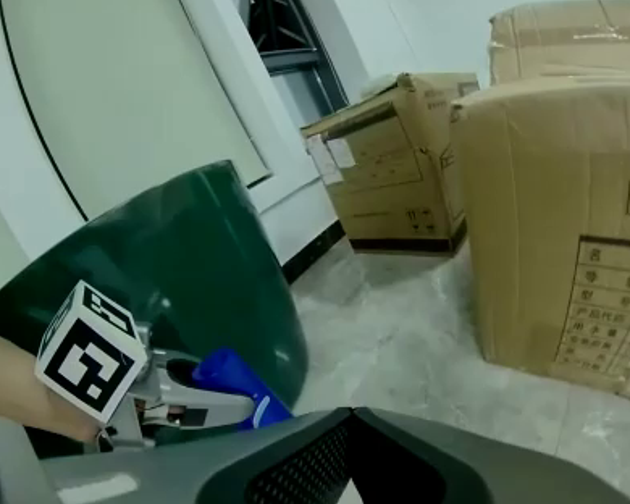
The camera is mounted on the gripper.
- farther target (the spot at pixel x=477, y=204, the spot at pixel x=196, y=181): the spot at pixel x=196, y=181
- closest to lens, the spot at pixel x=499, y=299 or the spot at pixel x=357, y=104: the spot at pixel x=499, y=299
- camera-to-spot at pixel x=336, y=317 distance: 0.729 metres
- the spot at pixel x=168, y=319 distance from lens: 0.318 metres
